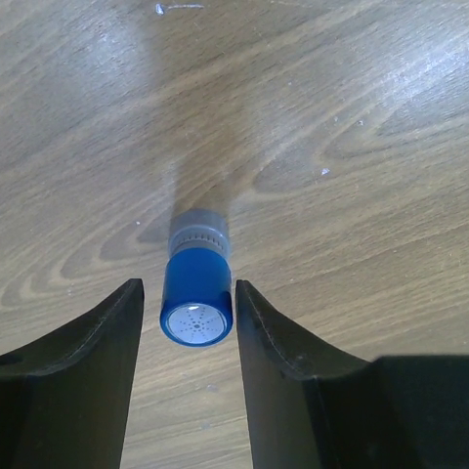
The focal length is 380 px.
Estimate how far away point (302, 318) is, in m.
0.224
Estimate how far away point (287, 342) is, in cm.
8.5
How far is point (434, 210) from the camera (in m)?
0.183
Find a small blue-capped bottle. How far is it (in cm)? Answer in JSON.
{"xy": [196, 308], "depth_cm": 13.5}
